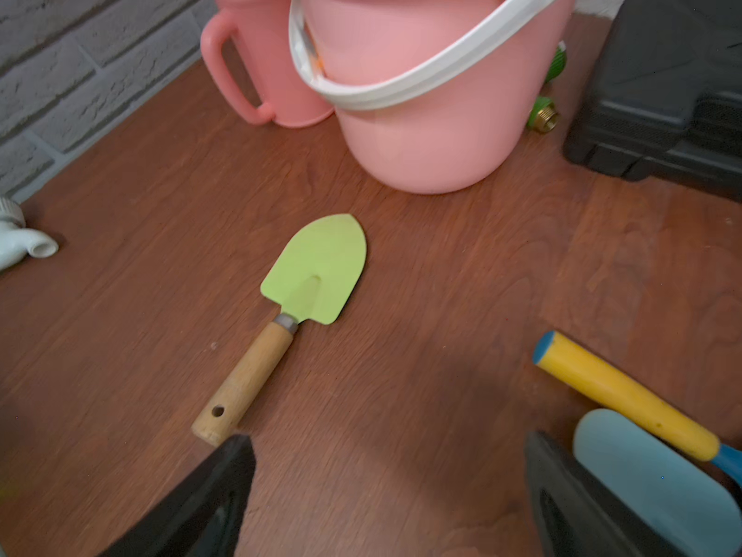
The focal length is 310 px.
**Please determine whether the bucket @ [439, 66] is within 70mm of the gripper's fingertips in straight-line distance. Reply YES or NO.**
NO

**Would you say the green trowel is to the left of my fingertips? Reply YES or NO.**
YES

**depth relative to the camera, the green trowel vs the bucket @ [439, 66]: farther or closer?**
Farther

